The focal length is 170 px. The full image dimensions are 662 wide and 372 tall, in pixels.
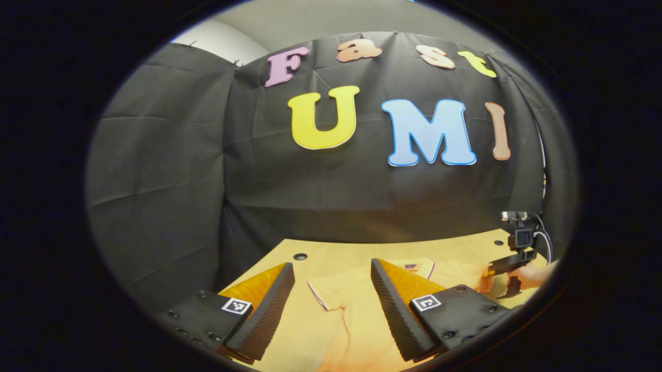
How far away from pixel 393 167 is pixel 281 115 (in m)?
0.650

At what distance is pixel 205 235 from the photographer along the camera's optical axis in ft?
2.361

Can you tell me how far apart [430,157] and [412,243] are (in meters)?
0.427

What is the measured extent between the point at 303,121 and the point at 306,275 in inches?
30.07

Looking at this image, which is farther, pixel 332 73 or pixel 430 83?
pixel 332 73

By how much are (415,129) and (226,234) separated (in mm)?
1246

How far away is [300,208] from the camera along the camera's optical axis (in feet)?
2.520

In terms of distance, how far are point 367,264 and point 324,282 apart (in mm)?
179

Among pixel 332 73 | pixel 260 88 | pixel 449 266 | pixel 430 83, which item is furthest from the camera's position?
pixel 260 88

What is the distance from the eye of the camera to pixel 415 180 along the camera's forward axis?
0.620 metres

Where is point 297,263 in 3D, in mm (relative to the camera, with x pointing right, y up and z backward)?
(-129, -316, -564)

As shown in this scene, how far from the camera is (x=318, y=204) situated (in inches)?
29.23

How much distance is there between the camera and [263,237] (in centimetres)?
86.1

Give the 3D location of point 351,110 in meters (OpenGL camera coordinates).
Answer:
(0.094, 0.420, -0.682)

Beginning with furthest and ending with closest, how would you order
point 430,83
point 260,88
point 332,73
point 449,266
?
point 260,88
point 332,73
point 430,83
point 449,266

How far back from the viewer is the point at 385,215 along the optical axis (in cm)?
67.0

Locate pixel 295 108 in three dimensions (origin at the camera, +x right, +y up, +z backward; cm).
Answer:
(-18.8, 48.5, -75.4)

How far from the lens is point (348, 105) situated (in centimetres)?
68.4

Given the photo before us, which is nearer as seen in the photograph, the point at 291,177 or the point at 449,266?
the point at 449,266

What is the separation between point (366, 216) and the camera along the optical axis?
691 millimetres

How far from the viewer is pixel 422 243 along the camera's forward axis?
2.063 ft

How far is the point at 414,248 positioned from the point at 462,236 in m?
0.289

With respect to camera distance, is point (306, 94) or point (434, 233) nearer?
point (434, 233)
